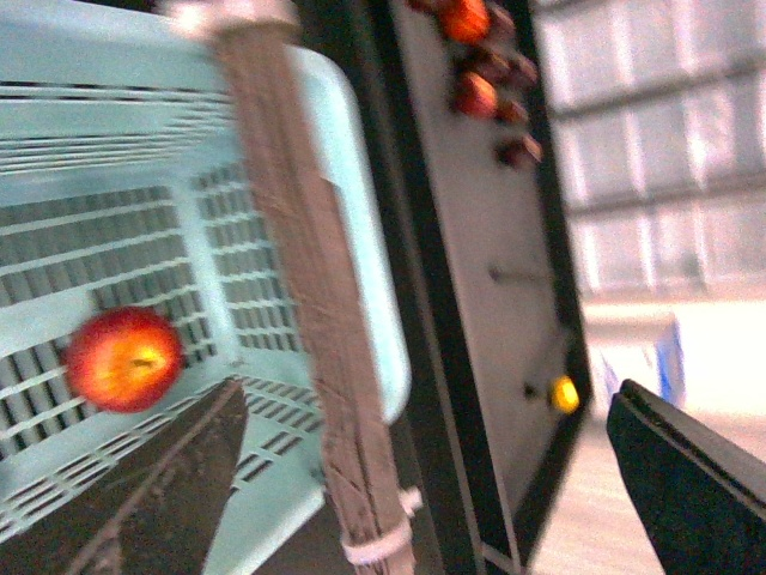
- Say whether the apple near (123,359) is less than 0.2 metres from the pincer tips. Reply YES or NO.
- NO
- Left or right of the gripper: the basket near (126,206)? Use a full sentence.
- With the gripper as reference, the basket near (126,206) sits to the left.
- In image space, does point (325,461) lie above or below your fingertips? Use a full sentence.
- Point (325,461) appears below the fingertips in the photo.
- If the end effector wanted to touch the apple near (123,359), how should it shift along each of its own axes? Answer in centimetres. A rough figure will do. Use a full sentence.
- The hand-frame displacement from the fingertips to the apple near (123,359) is 20 centimetres left, 15 centimetres down and 20 centimetres forward.
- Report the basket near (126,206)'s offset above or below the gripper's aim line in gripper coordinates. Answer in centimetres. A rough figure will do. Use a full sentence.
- The TCP, moving up or down in gripper coordinates to center on the basket near (126,206), needs to go 7 centimetres down.
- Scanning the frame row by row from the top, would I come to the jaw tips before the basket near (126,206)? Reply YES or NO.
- NO.
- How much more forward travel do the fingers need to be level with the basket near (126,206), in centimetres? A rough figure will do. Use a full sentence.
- The approach depth from the fingertips to the basket near (126,206) is about 31 centimetres.
